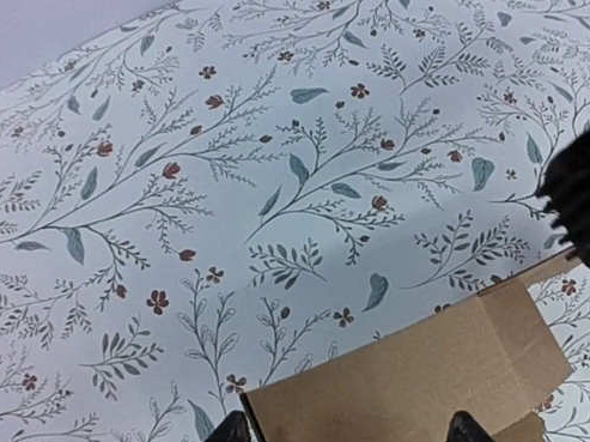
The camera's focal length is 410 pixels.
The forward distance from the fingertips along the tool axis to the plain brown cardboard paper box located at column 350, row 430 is 3.4 cm.
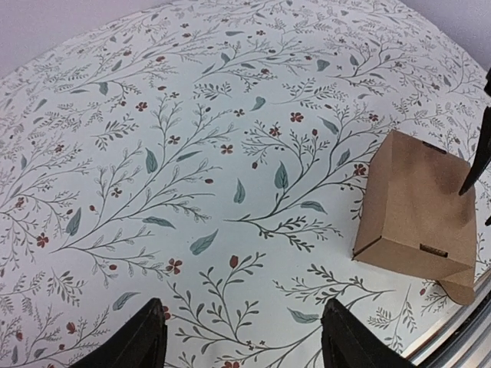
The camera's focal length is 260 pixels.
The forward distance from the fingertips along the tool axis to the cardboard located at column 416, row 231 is 7.5 cm.
